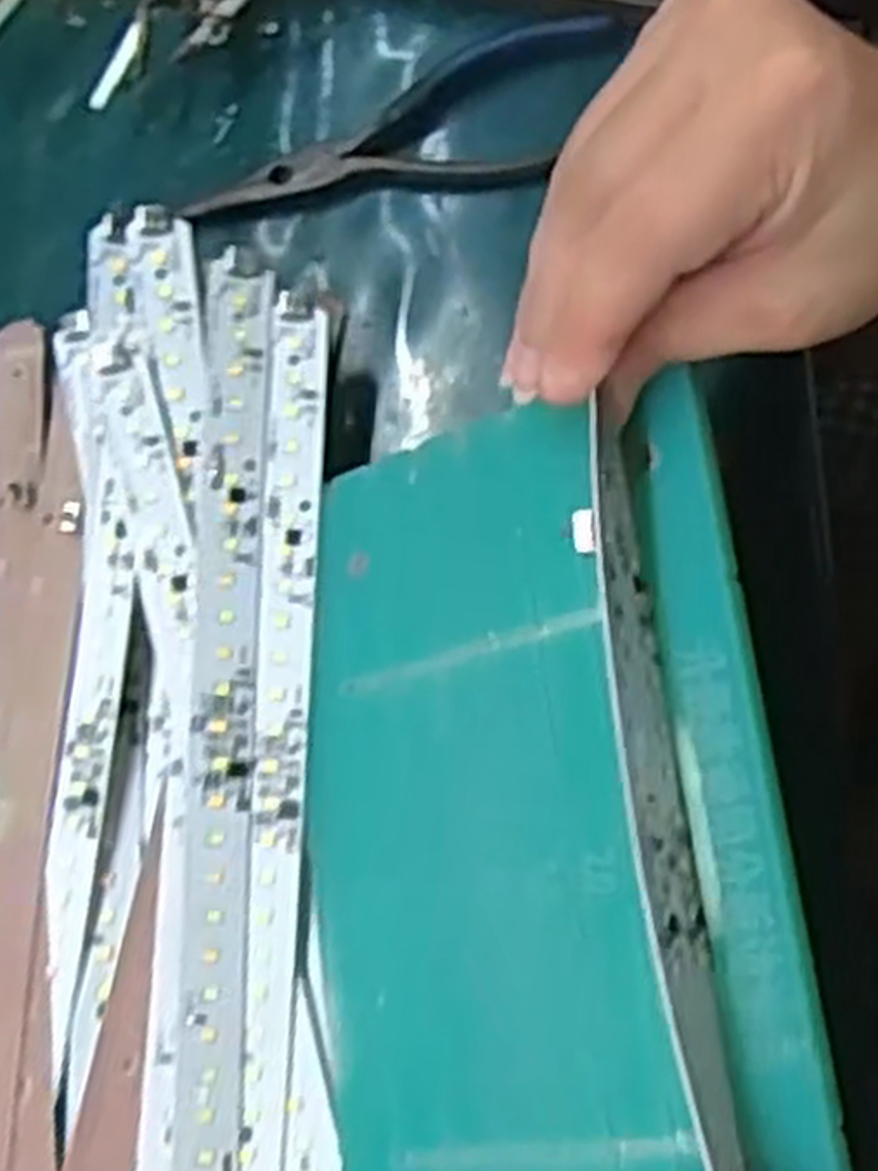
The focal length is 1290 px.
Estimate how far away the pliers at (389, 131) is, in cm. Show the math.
Edges: (201, 226), (595, 13)
True size across the view ~ 14.3 cm
Apparent size = sqrt((595 - 201)**2 + (226 - 13)**2) = 448 px
Distance from the camera = focal length * true size / apparent size = 1290 * 14.3 / 448 = 41.2 cm
